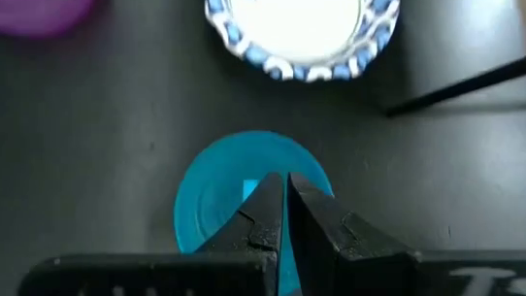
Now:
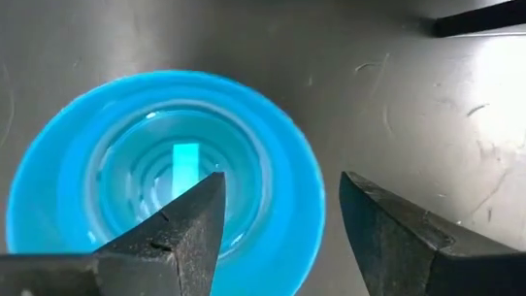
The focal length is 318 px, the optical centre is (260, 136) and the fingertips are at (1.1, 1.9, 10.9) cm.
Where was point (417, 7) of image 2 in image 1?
[379, 101]
